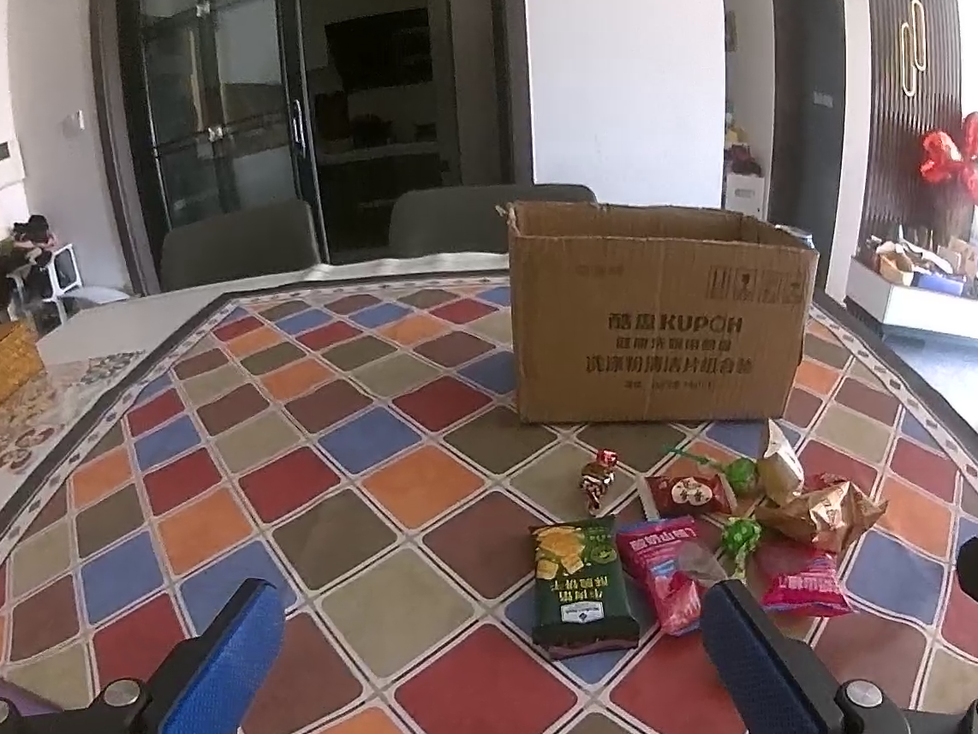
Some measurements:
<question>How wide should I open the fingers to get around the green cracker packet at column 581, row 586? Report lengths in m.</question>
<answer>roughly 0.047 m</answer>
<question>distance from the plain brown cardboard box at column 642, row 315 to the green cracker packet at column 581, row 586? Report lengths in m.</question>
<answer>roughly 0.197 m</answer>
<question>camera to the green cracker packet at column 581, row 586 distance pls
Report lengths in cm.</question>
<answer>roughly 26.1 cm</answer>
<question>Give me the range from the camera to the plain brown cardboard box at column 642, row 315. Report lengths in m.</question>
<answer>roughly 0.355 m</answer>
